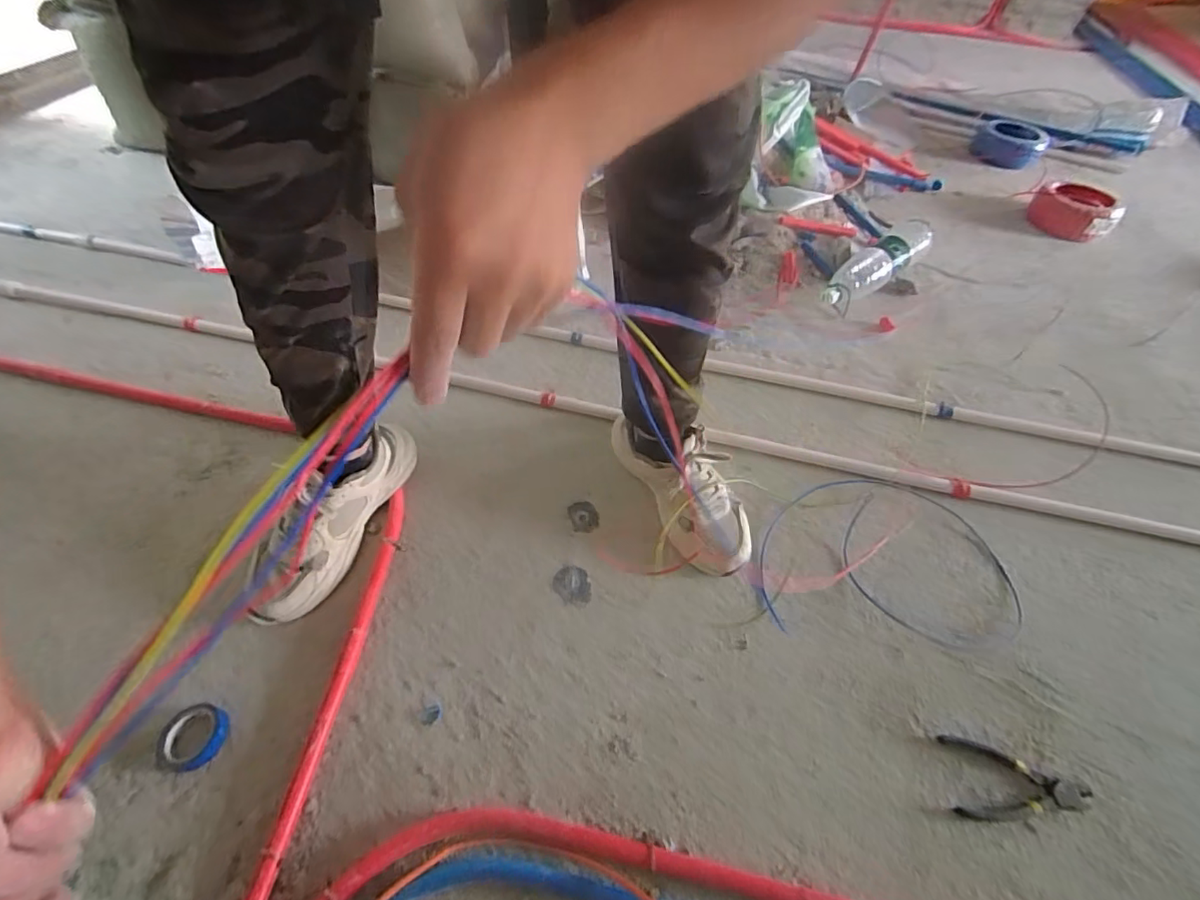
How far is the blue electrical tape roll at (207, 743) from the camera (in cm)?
57.0
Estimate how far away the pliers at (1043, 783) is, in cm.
58.7
